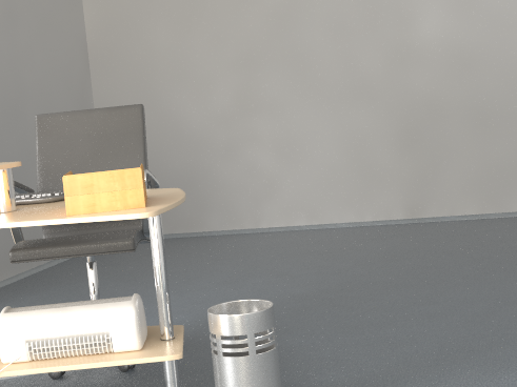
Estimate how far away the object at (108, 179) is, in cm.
282.4
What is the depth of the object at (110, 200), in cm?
282.6
